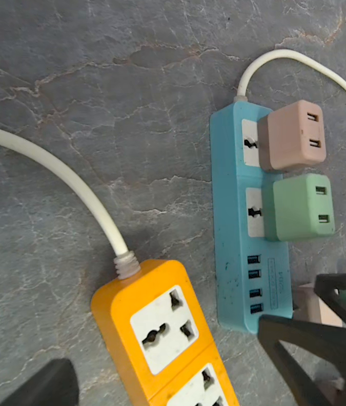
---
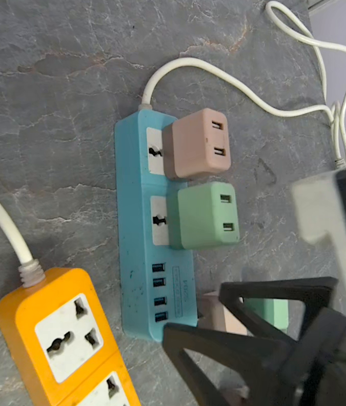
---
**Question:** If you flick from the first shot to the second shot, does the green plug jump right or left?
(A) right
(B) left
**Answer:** B

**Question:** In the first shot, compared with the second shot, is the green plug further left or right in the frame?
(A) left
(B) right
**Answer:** B

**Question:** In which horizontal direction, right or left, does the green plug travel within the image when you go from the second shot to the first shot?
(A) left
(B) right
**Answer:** B

